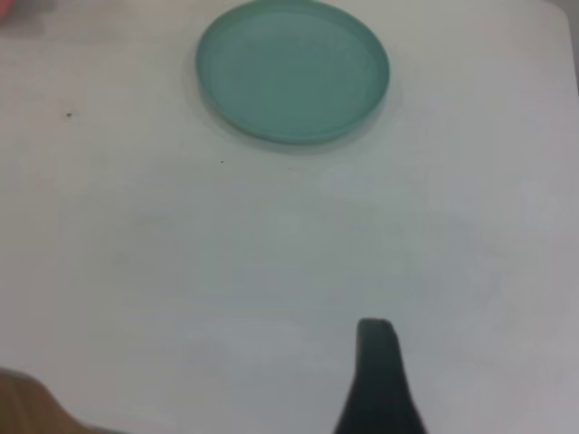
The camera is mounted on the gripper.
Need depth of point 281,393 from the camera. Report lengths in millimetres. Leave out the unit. 422
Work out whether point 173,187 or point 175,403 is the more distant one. point 173,187
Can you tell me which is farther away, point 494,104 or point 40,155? point 494,104
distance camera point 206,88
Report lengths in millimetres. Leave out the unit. 566
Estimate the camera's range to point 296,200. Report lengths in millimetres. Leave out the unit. 518
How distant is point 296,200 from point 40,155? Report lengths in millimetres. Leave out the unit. 244
